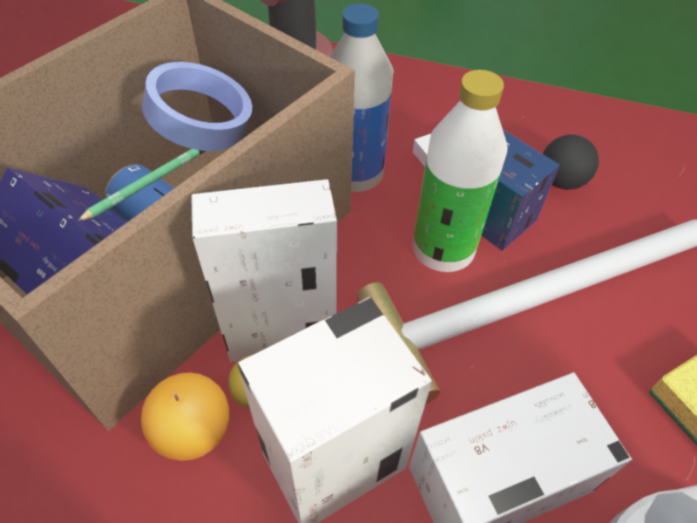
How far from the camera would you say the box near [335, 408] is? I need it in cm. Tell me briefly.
The depth at the box near [335, 408] is 32.5 centimetres.

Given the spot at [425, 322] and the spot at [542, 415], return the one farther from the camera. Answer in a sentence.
Of the spot at [425, 322] and the spot at [542, 415], the one with the larger depth is the spot at [425, 322].

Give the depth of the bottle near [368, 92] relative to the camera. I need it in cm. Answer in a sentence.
The range from the camera to the bottle near [368, 92] is 53.0 centimetres.

